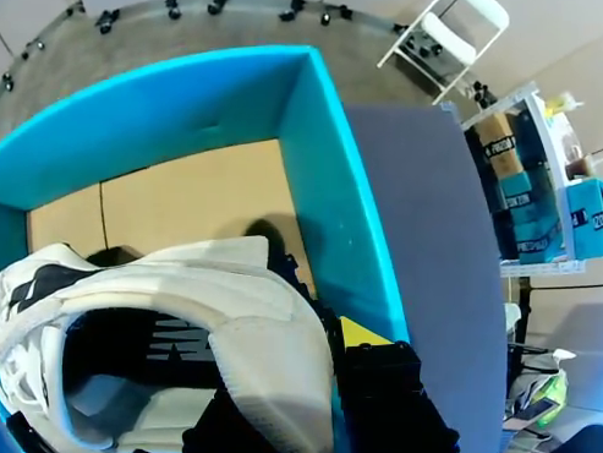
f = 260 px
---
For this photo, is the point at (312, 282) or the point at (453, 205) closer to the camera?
The point at (312, 282)
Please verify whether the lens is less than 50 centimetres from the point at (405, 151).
Yes
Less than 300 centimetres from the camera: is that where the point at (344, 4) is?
Yes
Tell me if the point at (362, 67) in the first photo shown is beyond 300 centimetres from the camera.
No
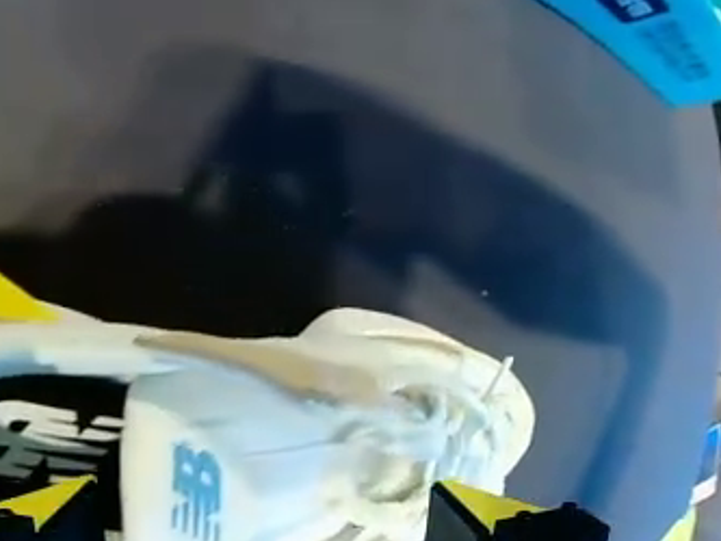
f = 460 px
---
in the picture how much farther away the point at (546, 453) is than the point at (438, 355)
About 13.0 centimetres
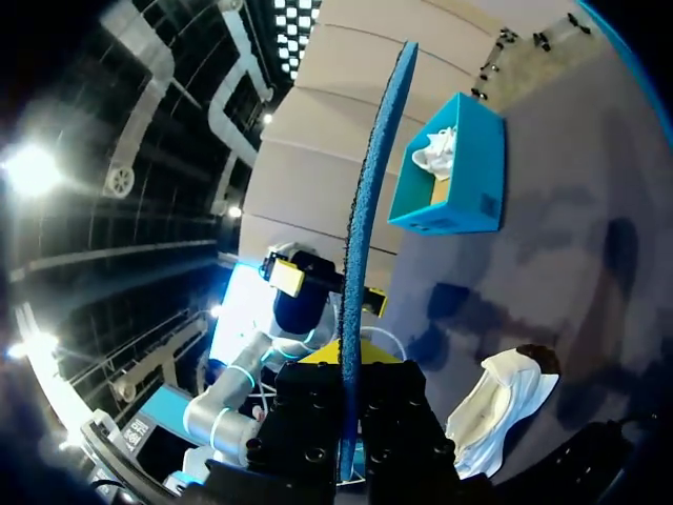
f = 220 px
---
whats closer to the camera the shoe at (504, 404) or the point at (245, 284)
The shoe at (504, 404)
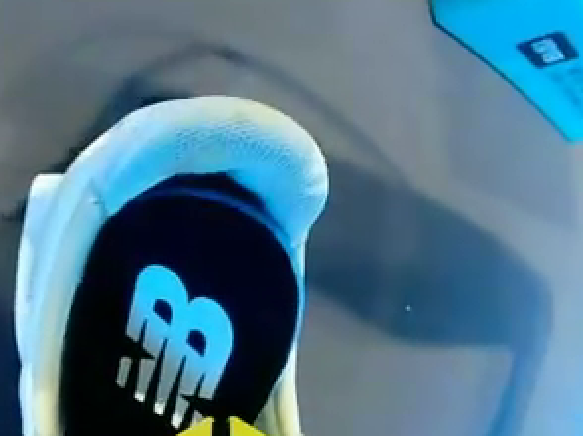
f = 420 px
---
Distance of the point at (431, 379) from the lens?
About 28.4 centimetres
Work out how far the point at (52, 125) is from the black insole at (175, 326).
About 11.6 centimetres
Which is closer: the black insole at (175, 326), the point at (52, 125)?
The black insole at (175, 326)
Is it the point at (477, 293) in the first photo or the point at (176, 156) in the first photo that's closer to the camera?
The point at (176, 156) in the first photo
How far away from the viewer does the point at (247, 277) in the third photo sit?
About 183.9 centimetres
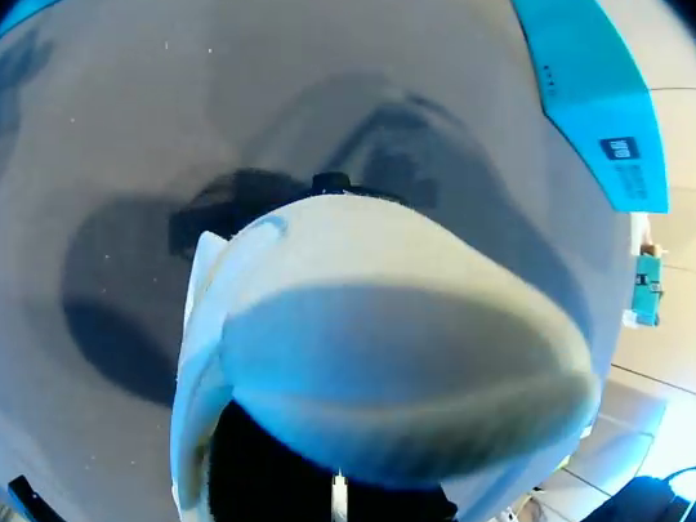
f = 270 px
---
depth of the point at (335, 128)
About 12.7 centimetres
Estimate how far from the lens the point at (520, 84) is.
About 18.9 centimetres
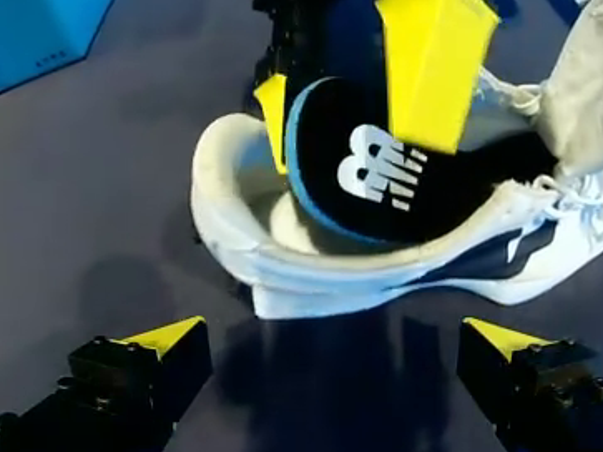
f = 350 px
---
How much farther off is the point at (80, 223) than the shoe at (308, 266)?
About 10.7 centimetres
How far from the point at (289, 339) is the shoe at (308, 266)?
About 8.9 centimetres
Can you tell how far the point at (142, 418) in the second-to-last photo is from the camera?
About 9.6 centimetres
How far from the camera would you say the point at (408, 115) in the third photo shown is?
About 187.8 centimetres
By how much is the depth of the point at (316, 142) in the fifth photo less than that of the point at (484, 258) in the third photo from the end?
21.2 centimetres
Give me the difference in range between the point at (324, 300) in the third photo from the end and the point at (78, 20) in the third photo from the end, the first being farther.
About 6.4 centimetres
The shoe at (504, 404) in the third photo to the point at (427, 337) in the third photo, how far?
About 37.7 centimetres
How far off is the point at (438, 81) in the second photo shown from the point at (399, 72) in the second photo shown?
About 2.9 centimetres
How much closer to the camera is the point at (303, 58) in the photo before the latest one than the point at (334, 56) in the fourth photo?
13.8 centimetres
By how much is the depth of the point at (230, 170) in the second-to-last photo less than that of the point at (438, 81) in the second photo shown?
14.4 centimetres
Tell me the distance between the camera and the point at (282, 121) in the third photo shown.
About 163.9 centimetres
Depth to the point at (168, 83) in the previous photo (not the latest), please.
About 9.2 centimetres
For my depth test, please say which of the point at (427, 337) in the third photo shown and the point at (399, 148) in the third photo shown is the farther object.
The point at (399, 148) in the third photo shown
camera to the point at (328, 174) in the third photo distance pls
About 177.1 centimetres
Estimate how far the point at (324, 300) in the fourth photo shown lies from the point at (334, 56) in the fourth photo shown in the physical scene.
About 15.2 centimetres
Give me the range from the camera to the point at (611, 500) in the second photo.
About 40.1 centimetres
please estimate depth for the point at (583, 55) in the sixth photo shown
About 9.7 centimetres
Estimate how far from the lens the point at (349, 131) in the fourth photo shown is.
About 25.3 centimetres
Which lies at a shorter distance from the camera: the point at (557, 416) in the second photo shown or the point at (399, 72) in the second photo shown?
The point at (399, 72) in the second photo shown
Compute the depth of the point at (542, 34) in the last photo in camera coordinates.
About 27.7 centimetres
